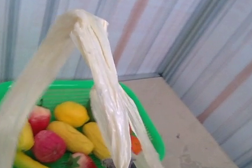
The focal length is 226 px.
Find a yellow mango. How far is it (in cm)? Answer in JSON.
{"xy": [71, 113], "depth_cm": 55.3}
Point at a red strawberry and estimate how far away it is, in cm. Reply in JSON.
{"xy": [48, 145], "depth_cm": 46.2}
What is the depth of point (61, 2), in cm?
53.6
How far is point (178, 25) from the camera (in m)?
0.84
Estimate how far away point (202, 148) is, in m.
0.75
